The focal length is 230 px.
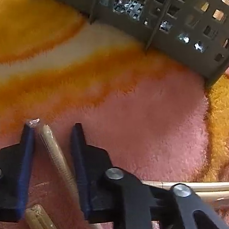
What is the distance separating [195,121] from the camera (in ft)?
0.493

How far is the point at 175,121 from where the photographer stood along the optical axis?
145 mm

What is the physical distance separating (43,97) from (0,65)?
3.8 cm

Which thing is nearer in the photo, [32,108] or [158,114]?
[32,108]

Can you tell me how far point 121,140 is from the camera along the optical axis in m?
0.130

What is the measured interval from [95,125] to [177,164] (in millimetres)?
56

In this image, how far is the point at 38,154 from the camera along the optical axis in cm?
11.4

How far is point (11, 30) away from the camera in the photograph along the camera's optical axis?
0.145 metres

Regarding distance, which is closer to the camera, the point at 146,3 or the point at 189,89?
the point at 146,3

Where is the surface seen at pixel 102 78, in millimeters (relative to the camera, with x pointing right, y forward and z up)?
(-8, 146, 24)

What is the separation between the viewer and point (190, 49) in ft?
0.508

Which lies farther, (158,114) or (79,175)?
(158,114)

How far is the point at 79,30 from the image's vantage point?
15.9 cm

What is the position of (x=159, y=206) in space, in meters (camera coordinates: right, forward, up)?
(0.018, 0.077, -0.034)

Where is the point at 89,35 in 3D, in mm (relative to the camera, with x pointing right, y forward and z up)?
(-17, 160, 59)

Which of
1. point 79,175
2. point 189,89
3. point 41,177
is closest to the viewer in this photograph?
point 79,175

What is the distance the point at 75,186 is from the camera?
0.367ft

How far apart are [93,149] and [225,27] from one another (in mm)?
111

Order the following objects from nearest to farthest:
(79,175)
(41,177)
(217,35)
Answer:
(79,175) → (41,177) → (217,35)

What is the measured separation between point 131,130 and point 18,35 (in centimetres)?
10.4

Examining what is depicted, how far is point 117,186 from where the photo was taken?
0.079 meters

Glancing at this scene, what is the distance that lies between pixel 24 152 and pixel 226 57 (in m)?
0.142
